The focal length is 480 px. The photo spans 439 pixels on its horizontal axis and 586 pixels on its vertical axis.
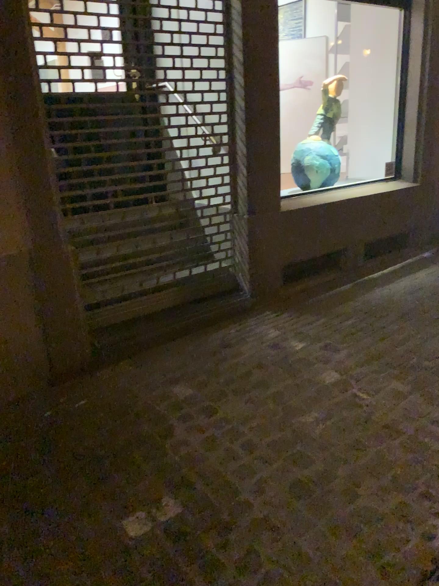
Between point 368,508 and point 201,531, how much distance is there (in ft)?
1.91

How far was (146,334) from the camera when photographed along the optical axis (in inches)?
113

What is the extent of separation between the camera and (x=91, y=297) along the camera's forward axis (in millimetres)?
2799

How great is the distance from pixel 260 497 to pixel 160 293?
157cm

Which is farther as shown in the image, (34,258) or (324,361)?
(324,361)

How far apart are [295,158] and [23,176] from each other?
2.33m

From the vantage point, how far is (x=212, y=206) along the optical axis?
316cm

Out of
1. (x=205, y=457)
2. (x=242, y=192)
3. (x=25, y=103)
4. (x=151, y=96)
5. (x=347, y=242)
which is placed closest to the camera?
(x=205, y=457)

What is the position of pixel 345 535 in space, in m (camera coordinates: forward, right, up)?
(1.59, 0.41, -0.81)

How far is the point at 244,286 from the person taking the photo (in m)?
3.26

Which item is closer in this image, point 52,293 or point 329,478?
point 329,478

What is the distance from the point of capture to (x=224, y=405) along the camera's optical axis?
7.56ft

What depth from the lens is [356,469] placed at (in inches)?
73.4

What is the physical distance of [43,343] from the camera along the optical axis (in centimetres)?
249

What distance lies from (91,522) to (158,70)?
7.49 ft

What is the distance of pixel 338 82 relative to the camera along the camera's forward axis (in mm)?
3910

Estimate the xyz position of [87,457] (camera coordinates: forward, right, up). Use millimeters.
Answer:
(2018, -548, -712)

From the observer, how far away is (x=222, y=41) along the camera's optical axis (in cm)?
299

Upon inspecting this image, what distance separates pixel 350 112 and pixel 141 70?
2.37 m

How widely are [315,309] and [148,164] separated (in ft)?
4.63

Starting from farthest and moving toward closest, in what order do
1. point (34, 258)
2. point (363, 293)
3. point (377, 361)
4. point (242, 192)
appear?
point (363, 293), point (242, 192), point (377, 361), point (34, 258)

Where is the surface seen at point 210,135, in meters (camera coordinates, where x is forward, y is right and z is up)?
(3.04, -0.05, 0.95)

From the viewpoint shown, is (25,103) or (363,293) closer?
(25,103)
